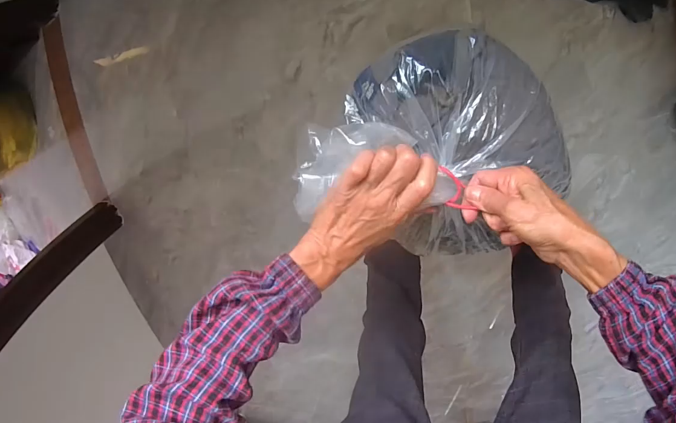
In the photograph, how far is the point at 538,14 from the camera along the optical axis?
1.977ft

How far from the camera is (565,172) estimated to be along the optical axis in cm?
33.6

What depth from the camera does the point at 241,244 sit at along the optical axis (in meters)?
1.108

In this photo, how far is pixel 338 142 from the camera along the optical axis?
31.2 cm

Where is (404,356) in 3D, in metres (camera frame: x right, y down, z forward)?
(0.093, 0.206, 0.501)

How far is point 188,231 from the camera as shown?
45.21 inches

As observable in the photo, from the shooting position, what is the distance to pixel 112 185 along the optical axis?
1140 mm

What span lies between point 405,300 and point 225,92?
666 mm

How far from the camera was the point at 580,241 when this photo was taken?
238 mm

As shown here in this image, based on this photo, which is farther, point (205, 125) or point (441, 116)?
point (205, 125)

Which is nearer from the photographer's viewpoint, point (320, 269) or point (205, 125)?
point (320, 269)

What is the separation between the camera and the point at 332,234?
33.3 centimetres

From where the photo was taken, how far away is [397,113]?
32.2 centimetres

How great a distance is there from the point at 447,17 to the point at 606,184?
20.64 inches

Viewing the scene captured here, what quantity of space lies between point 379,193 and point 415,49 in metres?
0.138

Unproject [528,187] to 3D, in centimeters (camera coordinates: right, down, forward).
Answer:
(15.2, -2.2, 27.4)

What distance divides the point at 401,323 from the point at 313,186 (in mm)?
304

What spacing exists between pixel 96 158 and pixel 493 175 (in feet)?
4.179

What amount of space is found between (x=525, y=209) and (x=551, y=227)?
2.5 centimetres

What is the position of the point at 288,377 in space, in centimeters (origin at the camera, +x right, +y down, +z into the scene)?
(-21.3, 65.6, 139.1)
